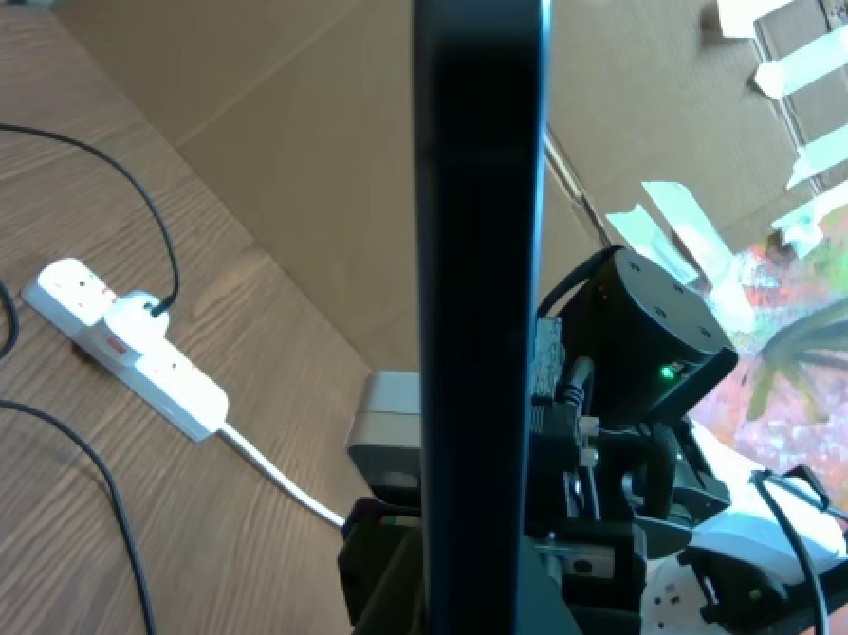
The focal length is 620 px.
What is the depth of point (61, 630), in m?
0.412
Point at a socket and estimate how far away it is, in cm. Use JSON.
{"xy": [69, 294], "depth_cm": 53.1}
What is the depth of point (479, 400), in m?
0.055
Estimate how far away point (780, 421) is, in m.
1.123
